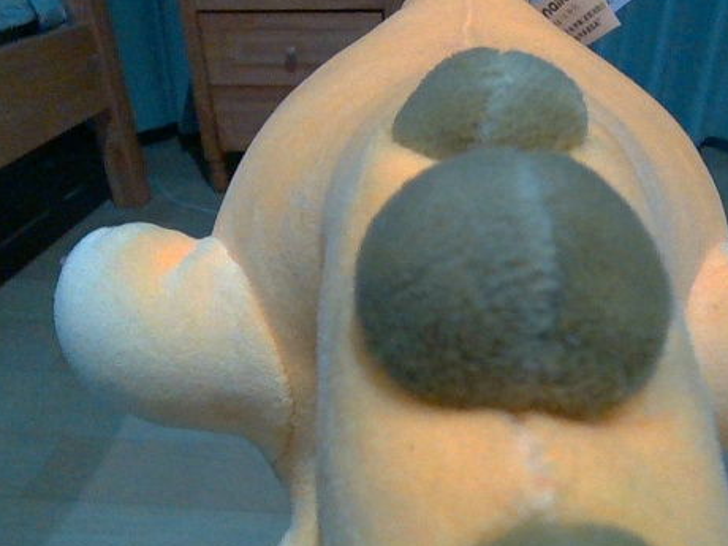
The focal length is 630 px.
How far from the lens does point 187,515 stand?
728mm

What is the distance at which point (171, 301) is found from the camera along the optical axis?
0.123 m

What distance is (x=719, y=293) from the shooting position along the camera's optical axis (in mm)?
115

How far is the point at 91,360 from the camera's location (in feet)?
0.412

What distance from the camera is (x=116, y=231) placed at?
0.444 feet

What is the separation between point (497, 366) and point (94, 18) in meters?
1.361

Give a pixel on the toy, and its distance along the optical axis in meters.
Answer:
(510, 291), 0.049 meters

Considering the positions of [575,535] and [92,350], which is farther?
[92,350]

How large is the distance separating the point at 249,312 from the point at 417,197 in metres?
0.071

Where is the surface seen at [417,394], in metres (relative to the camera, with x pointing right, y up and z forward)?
(0.005, -0.010, 0.053)

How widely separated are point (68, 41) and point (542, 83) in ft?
4.206

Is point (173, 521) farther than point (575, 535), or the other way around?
point (173, 521)

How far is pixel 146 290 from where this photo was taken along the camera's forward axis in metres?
0.125

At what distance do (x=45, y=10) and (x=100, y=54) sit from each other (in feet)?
0.364

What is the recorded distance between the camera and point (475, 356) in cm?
5.0

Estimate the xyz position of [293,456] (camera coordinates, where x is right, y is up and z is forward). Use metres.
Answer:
(-0.013, -0.034, 0.119)

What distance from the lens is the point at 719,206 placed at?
5.09 inches

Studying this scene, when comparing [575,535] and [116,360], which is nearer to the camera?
[575,535]
